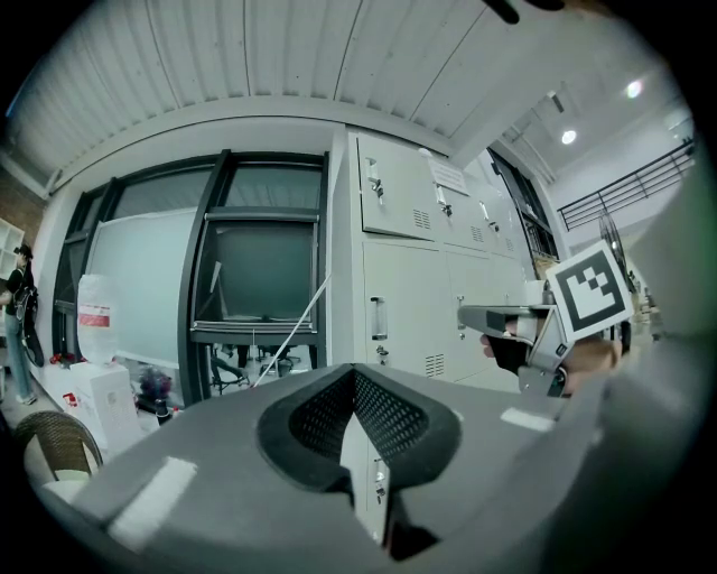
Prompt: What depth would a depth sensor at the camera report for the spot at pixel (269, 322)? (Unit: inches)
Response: 42.9

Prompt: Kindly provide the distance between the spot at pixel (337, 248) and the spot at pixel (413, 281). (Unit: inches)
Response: 12.8

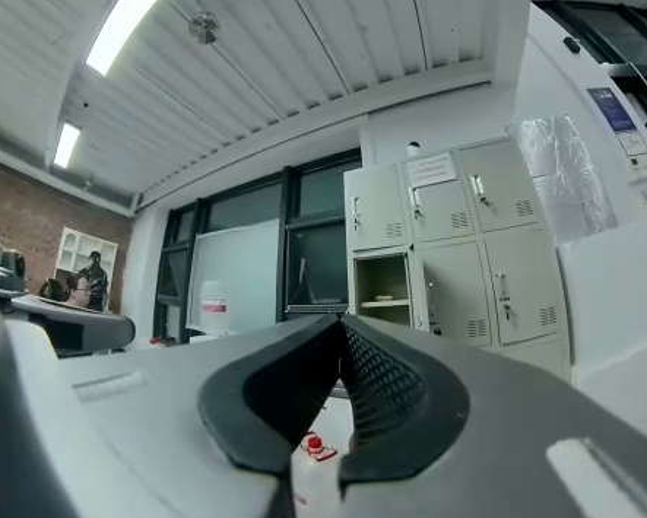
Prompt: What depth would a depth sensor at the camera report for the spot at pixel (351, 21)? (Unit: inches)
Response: 37.8

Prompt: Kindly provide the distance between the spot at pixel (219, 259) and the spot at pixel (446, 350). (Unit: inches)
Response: 113.9

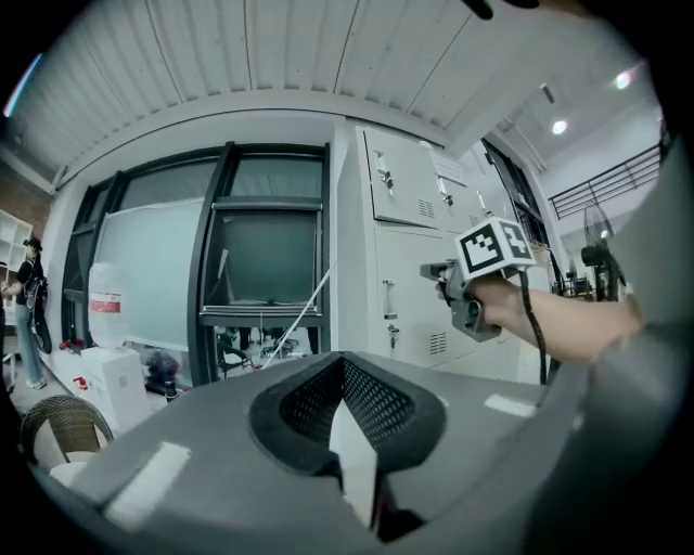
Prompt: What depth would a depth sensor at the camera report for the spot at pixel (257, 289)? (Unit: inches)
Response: 44.3

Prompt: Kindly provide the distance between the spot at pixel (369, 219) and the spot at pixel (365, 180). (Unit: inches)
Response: 5.6

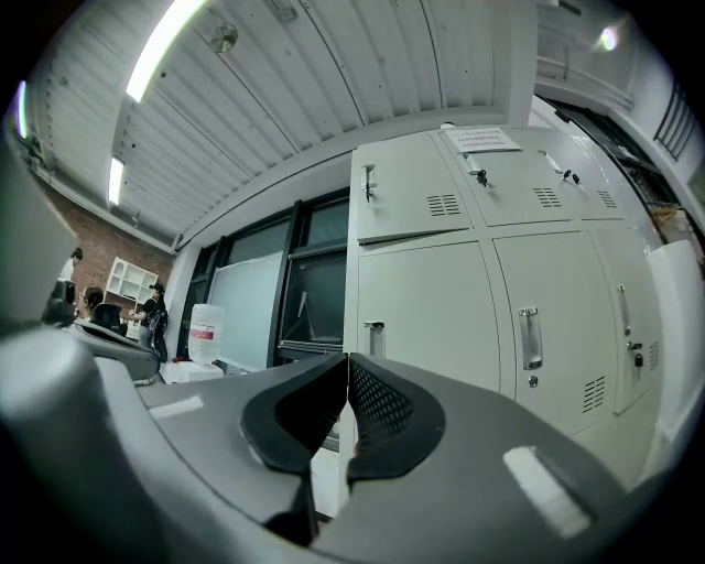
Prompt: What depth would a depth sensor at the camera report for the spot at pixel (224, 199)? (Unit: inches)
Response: 75.5

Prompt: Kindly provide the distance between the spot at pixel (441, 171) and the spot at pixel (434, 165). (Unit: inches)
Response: 1.2

